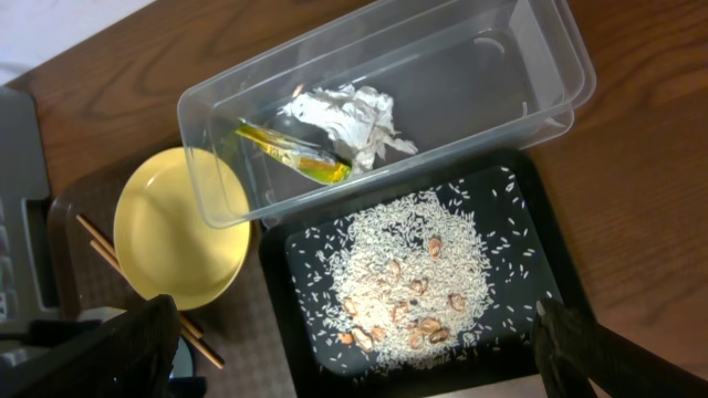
tool tip to the black tray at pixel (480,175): 0.288m
the yellow plate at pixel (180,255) side-to-side offset from the jaws: left 0.205m
axial distance tip to the yellow plate: 0.286m
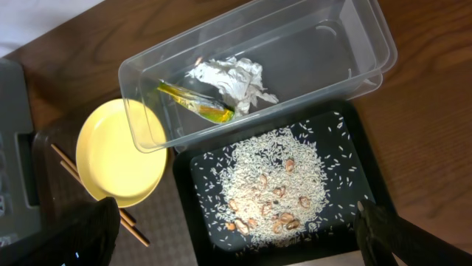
tool tip to the yellow plate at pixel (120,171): 0.391m
the black tray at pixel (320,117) side-to-side offset from the jaws: right 0.124m
axial distance tip to the black tray: 0.255m
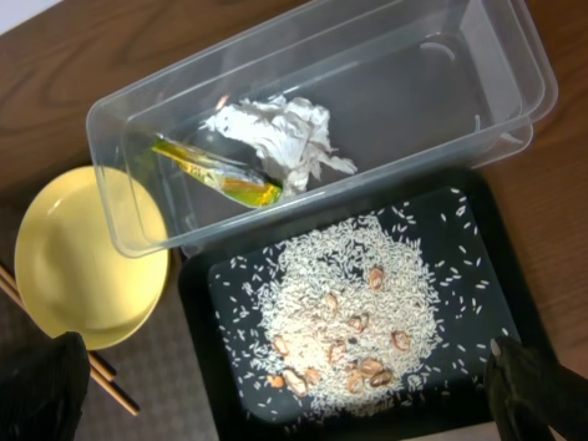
tool tip to the yellow plate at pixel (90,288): 0.391m
the black tray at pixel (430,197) side-to-side offset from the jaws: right 0.126m
axial distance tip to the black tray: 0.254m
